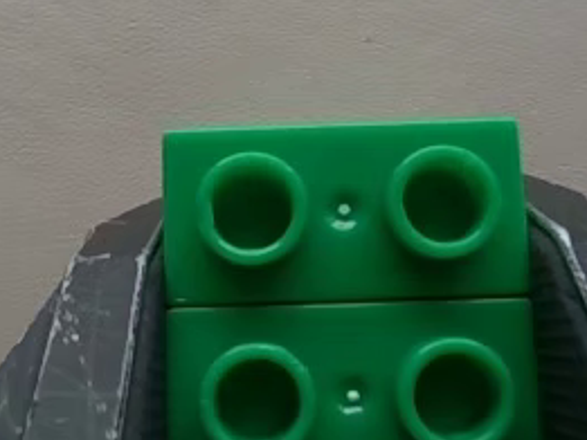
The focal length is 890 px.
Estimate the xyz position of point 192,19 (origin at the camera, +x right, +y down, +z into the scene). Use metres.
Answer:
(-0.014, -0.028, 0.121)

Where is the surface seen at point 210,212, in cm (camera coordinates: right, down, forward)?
(-0.7, -0.1, 7.8)

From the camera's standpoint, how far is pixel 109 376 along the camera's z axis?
0.218ft

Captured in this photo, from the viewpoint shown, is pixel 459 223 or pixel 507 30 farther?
pixel 507 30

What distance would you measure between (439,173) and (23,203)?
6.2cm

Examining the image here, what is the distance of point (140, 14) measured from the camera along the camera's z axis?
12.1 cm

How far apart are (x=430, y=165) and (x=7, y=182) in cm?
6.4

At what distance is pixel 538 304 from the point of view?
0.259 feet

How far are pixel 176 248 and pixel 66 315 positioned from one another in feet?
0.041

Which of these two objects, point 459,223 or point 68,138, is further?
point 68,138

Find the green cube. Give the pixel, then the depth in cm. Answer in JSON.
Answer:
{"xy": [345, 308], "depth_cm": 7.9}

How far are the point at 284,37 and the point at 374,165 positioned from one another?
0.046 m

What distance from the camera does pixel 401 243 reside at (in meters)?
0.080

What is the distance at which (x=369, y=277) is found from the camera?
79 millimetres

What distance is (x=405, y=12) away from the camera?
12.2cm

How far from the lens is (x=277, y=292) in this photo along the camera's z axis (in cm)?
7.9

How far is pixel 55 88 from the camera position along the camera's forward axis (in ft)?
0.393
